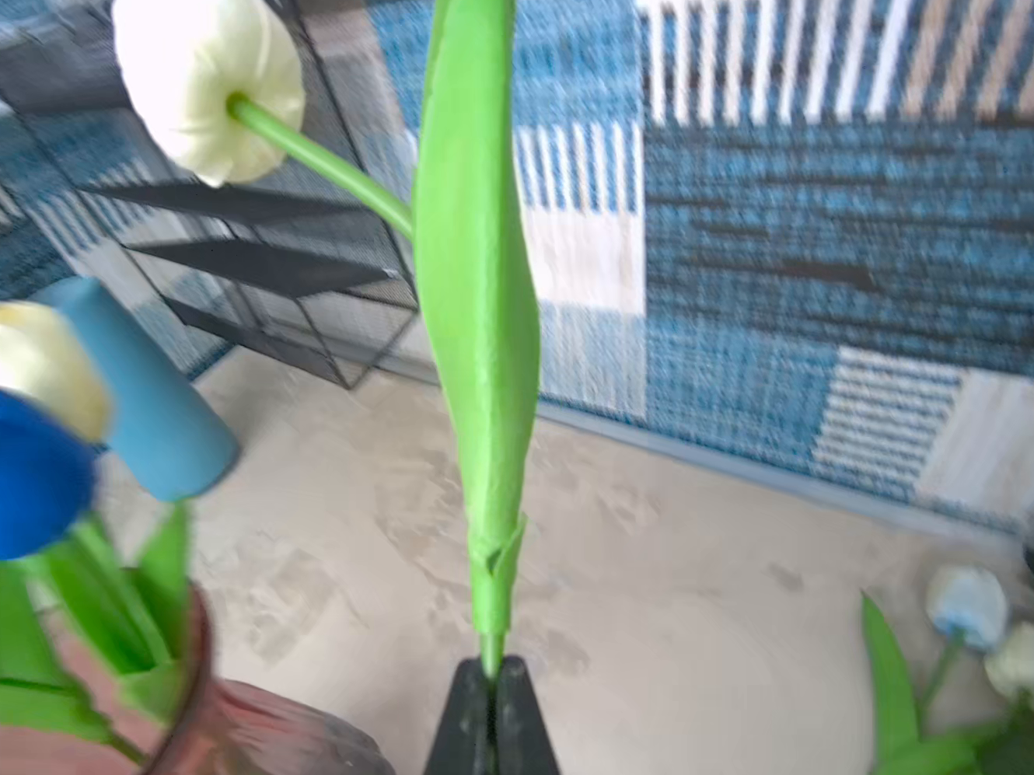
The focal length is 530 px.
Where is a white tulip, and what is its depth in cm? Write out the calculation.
Position in the image: (205, 43)
Edges: (143, 122), (276, 17)
Apparent size = sqrt((276 - 143)**2 + (122 - 17)**2) = 169 px
Real size ~ 3.3 cm
Distance = focal length * real size / apparent size = 530 * 3.3 / 169 = 10.3 cm
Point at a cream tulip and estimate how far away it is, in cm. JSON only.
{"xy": [1029, 659], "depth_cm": 28.3}
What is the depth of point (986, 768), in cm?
25.5
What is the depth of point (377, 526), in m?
0.484
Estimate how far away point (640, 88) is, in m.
0.337
